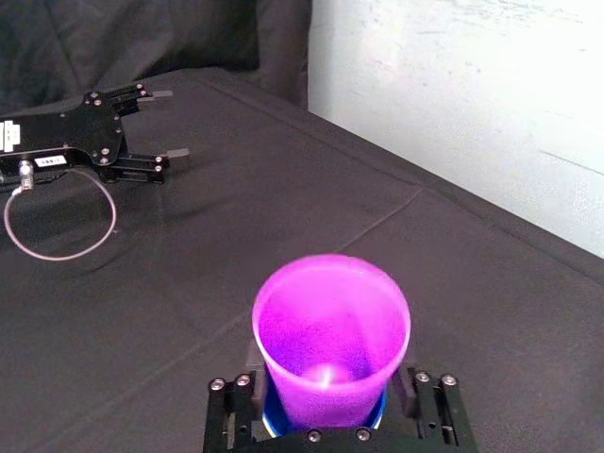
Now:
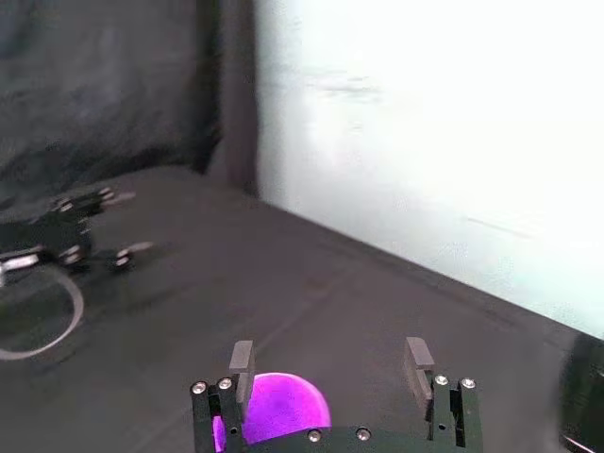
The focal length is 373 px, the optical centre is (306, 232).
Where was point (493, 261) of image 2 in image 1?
[565, 201]
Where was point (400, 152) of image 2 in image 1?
[476, 63]
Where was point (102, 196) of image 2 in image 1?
[138, 92]
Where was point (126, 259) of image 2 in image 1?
[162, 166]
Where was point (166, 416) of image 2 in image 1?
[202, 336]
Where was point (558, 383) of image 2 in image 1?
out of view
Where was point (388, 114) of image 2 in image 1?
[468, 13]
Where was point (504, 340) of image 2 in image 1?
[583, 294]
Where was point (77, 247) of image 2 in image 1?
[108, 148]
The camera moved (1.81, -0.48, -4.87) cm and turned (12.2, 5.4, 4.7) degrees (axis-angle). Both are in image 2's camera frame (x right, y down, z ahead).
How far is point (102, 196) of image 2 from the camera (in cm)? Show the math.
Same point in image 1: (138, 92)
Lens distortion: small
Without the rotation = (138, 92) rotated by (-12.2, -5.4, -4.7) degrees = (96, 188)
Shift in y = 188 - 196 = -8 px, too small to triangulate
Depth ~ 40.1 cm
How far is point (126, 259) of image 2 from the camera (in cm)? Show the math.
Same point in image 1: (162, 166)
Lens distortion: small
Without the rotation = (162, 166) rotated by (-12.2, -5.4, -4.7) degrees = (120, 259)
Shift in x = 120 - 126 = -6 px, too small to triangulate
Depth ~ 35.7 cm
